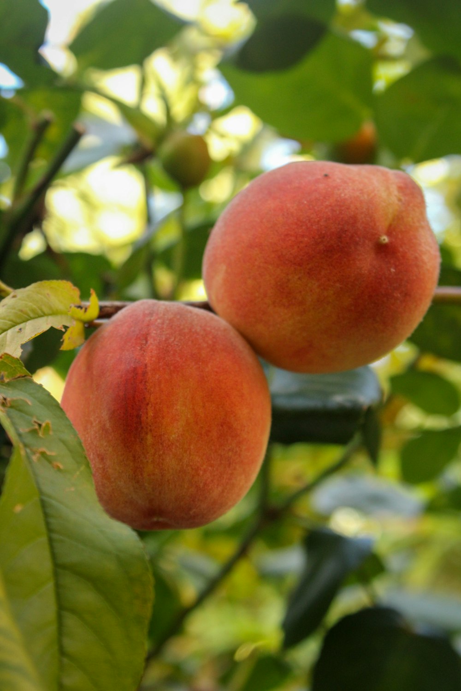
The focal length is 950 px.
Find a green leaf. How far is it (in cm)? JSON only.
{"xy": [311, 91], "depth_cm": 42.2}
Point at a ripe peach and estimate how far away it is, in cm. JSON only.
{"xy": [323, 265], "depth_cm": 28.3}
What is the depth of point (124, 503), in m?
0.277
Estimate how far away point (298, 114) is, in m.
0.427
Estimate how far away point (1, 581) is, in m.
0.242
